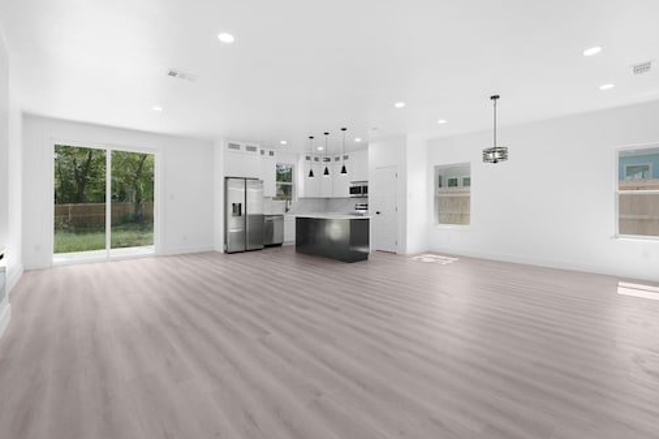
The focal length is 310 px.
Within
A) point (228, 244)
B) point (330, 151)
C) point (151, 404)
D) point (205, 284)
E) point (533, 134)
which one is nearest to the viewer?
point (151, 404)

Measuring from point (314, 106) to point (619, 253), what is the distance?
5.70m

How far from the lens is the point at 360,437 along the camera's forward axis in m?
1.64

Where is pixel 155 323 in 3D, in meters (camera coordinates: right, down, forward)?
(-1.76, 1.05, 3.17)

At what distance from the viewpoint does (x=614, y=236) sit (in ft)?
17.8

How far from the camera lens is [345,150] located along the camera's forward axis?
9.11m

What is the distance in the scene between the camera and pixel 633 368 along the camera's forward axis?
92.9 inches

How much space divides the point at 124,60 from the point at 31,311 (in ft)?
9.88

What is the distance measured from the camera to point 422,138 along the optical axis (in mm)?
7756

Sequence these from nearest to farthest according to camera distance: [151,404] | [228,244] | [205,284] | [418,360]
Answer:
[151,404], [418,360], [205,284], [228,244]

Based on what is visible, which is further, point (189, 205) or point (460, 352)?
point (189, 205)

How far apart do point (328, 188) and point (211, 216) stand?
3.59 meters

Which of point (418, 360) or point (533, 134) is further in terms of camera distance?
point (533, 134)

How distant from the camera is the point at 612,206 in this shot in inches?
213

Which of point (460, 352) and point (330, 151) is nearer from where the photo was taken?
point (460, 352)

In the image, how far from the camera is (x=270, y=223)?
28.2 ft

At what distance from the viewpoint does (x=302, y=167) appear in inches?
372

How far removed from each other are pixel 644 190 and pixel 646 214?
391mm

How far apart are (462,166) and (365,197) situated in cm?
262

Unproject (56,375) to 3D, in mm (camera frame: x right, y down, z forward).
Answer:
(-1926, 1097, 2204)

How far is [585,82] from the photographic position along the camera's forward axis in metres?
4.09

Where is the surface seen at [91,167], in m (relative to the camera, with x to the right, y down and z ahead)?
(-4.94, -1.09, 6.35)

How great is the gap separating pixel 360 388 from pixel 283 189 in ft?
25.2
